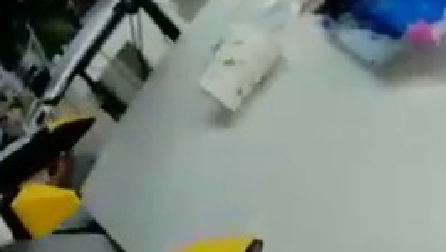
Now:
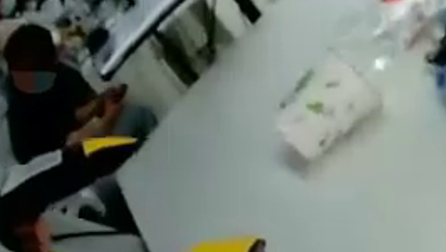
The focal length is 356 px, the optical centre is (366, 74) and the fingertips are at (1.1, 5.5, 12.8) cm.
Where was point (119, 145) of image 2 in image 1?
[76, 121]
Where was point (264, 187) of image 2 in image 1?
[197, 147]
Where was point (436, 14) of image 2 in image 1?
out of view
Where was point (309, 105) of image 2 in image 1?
[224, 62]
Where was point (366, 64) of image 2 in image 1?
[265, 29]
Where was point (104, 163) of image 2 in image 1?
[65, 137]
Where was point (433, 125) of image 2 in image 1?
[323, 57]
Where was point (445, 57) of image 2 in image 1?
[327, 7]
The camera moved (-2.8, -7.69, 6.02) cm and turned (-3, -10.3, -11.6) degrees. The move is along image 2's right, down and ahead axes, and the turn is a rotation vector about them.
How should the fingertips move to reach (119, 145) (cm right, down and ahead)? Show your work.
Match in image 1: (76, 121)
Lens distortion: too large to triangulate
Depth by eye: about 22.6 cm
Right of the camera: about -19.3 cm
Down from the camera: about 5.5 cm
Offset = (right, down, depth) - fingertips = (-19.3, 5.5, 22.6) - (1.1, 5.5, 12.8) = (-20.4, 0.0, 9.8) cm
Between the fingers? no
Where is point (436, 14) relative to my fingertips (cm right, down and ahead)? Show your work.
Match in image 1: out of view, so can't triangulate
Depth by eye: about 35.7 cm
Right of the camera: about 7.2 cm
Down from the camera: about -6.2 cm
Offset = (right, down, depth) - fingertips = (7.2, -6.2, 35.7) - (1.1, 5.5, 12.8) = (6.1, -11.7, 22.9) cm
Between the fingers? no
